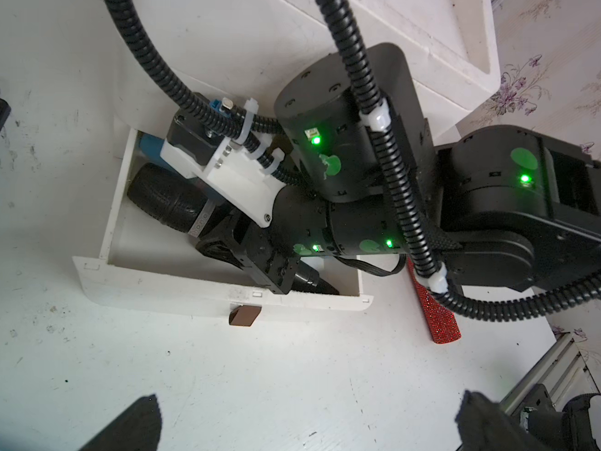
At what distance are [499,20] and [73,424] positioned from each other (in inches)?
38.96

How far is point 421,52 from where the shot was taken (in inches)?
7.62

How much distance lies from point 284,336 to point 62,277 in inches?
8.42

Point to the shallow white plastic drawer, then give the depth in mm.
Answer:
(212, 293), 252 mm

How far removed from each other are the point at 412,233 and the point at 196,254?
248 mm

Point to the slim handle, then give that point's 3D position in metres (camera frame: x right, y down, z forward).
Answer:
[314,283], at (0.014, 0.055, 0.310)

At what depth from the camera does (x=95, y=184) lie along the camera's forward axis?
0.311 m

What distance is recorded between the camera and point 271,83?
8.60 inches

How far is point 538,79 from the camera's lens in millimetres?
670

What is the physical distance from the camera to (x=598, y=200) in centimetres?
15.0

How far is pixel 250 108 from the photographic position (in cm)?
19.4

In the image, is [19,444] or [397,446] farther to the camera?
[397,446]

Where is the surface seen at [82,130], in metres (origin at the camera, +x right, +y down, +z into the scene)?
(-0.220, -0.089, 0.324)

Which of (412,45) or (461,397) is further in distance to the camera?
(461,397)

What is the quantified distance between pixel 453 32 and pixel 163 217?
294 mm

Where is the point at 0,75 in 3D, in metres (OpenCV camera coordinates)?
(-0.282, -0.132, 0.306)

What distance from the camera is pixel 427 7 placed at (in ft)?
0.813

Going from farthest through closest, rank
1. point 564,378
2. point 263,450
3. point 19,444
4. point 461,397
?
point 564,378
point 461,397
point 263,450
point 19,444

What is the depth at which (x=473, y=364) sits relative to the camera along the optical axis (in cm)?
48.2
